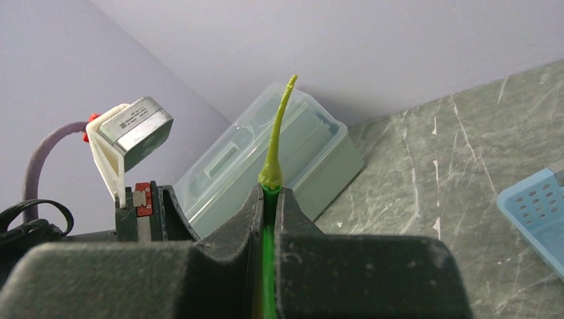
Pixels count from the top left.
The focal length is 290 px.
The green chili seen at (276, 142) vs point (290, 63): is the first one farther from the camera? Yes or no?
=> no
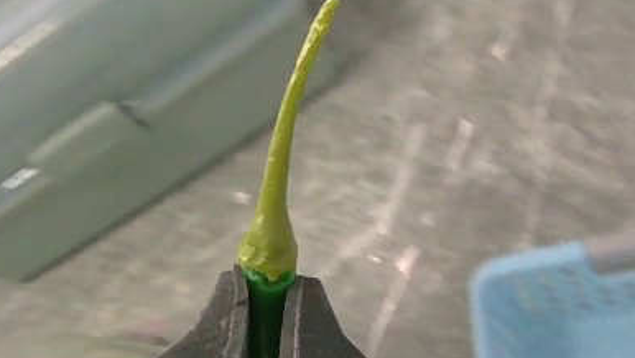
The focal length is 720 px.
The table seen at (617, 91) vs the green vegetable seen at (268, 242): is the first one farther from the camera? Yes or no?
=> yes
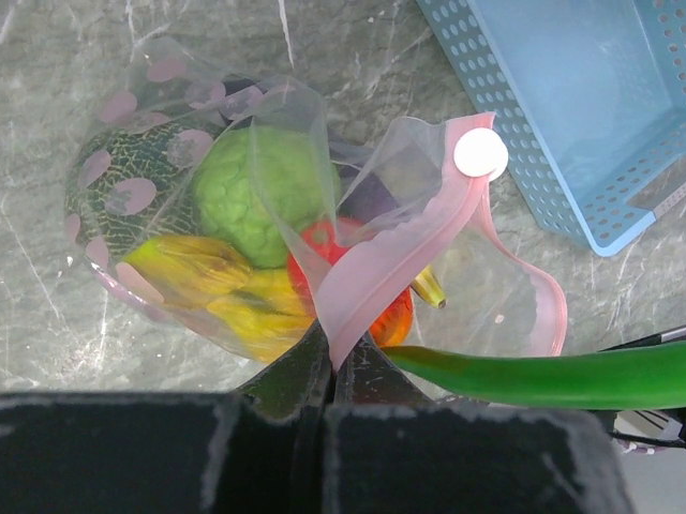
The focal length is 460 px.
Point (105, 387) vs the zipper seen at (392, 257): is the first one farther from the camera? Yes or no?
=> yes
